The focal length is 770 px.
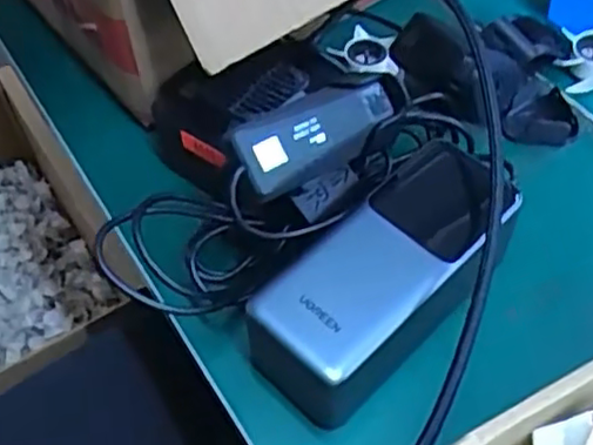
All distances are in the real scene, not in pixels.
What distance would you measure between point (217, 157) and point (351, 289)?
9.9cm

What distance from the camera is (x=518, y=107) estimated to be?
0.42 m

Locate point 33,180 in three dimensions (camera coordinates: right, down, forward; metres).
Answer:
(-0.350, -0.056, 1.032)

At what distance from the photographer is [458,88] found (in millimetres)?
383

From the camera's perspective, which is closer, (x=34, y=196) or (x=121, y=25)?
(x=121, y=25)

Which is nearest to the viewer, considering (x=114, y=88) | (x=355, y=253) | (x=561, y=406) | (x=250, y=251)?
(x=561, y=406)

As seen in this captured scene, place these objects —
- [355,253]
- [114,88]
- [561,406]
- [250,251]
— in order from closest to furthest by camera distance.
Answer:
[561,406] < [355,253] < [250,251] < [114,88]

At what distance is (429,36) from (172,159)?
15.2cm

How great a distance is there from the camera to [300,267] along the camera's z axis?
1.045 ft

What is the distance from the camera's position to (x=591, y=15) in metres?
0.43

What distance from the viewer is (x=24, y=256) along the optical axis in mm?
991

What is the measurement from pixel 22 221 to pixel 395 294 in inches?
31.81

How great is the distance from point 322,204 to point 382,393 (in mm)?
89

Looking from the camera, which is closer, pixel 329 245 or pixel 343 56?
pixel 329 245

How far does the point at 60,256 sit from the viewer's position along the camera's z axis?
0.99m

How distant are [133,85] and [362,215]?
0.486ft

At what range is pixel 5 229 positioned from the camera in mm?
1014

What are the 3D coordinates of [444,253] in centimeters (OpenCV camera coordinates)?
(6.2, 1.3, 32.5)

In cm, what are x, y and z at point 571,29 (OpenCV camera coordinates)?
(15.9, -11.1, 44.2)

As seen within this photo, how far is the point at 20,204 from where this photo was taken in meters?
1.03

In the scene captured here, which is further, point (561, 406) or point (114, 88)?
point (114, 88)

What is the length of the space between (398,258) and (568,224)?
129 millimetres

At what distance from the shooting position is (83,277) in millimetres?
979
